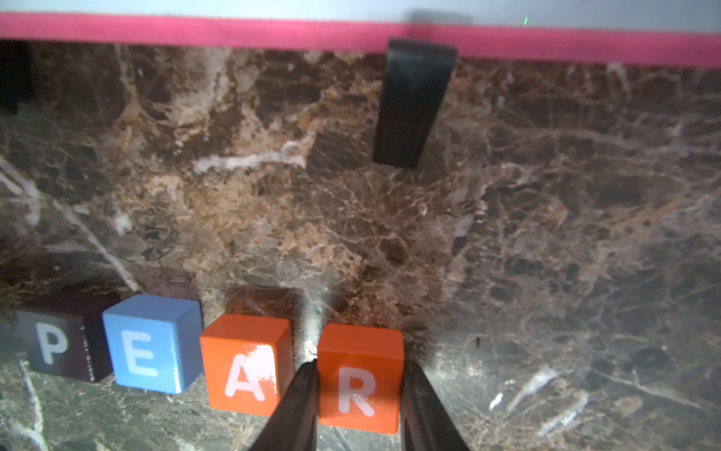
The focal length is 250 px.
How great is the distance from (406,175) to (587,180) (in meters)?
0.06

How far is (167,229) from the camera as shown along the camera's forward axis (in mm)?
100

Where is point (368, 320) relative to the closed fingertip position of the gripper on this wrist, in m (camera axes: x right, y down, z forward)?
(0.004, -0.018, 0.003)

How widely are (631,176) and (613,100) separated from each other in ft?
0.07

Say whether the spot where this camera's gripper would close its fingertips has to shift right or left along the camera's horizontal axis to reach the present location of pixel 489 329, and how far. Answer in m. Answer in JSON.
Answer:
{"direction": "right", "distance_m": 0.048}

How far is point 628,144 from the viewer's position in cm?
7.5

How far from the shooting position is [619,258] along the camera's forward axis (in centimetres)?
8.3

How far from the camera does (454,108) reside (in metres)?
0.08

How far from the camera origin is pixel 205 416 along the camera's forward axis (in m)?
0.12

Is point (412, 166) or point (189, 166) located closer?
point (412, 166)

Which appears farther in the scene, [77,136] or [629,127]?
[77,136]

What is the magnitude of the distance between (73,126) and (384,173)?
0.12m

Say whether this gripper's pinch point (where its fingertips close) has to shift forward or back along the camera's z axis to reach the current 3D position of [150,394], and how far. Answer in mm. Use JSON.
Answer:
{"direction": "forward", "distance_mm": 27}

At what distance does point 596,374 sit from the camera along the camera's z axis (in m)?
0.09

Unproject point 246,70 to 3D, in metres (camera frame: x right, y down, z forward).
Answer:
(-0.036, -0.049, 0.083)

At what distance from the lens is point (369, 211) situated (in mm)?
89

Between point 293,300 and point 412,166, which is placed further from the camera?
point 293,300

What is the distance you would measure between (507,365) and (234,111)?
0.431ft

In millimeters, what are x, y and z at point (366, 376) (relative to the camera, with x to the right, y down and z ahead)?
(3, 46, 86)

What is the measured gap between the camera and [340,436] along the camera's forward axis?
113 millimetres

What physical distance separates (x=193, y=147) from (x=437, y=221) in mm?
90

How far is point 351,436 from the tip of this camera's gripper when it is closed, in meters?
0.04

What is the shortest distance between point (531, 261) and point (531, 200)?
20mm

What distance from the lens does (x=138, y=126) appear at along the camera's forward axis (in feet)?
0.30

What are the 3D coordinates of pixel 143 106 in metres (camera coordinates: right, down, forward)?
(-0.076, -0.041, 0.090)
